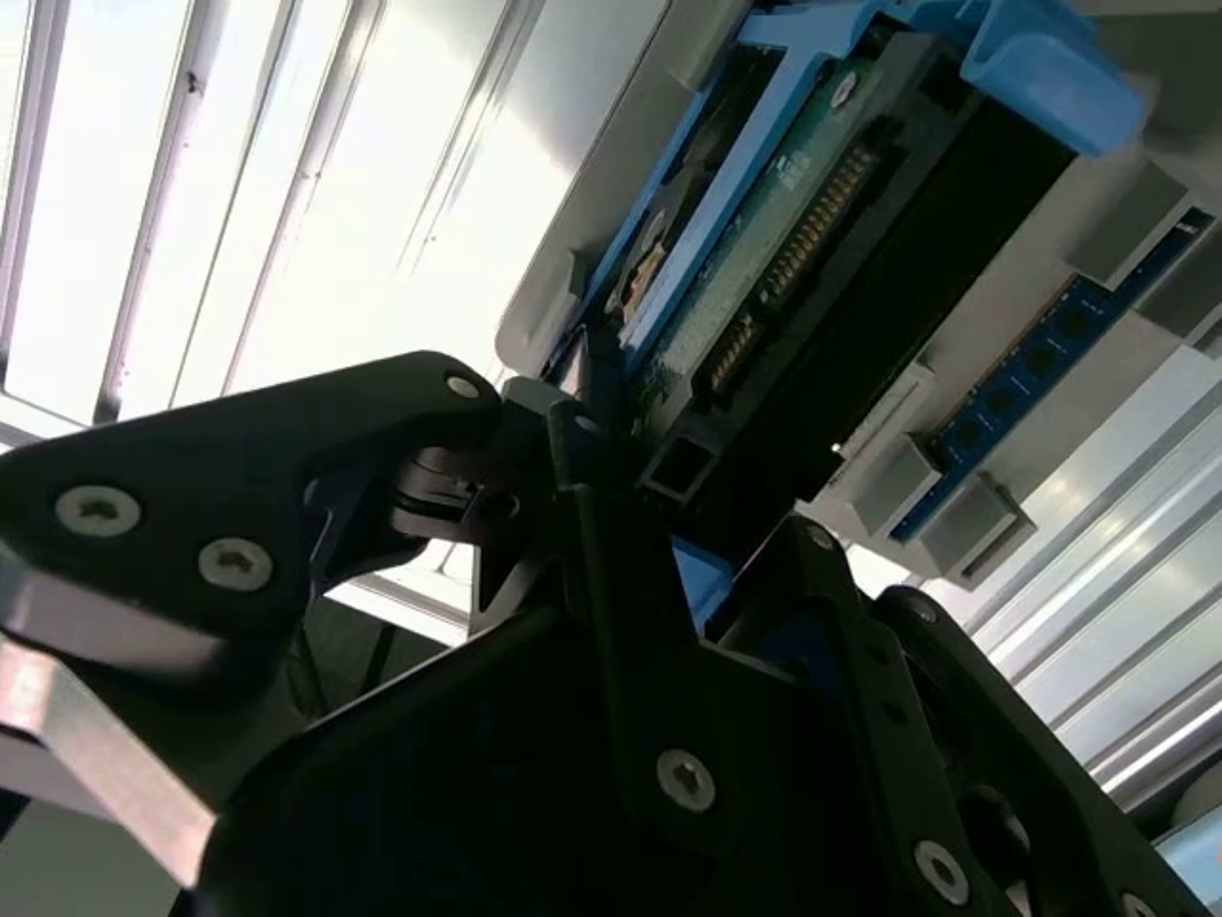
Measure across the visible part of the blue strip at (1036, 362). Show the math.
Physical size ~ 1.9 cm
Edges: (1018, 345), (1057, 382)
Size in the image = sqrt((1057 - 1018)**2 + (382 - 345)**2) = 54 px
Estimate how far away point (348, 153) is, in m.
0.239
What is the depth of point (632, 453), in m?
0.119
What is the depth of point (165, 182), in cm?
24.4
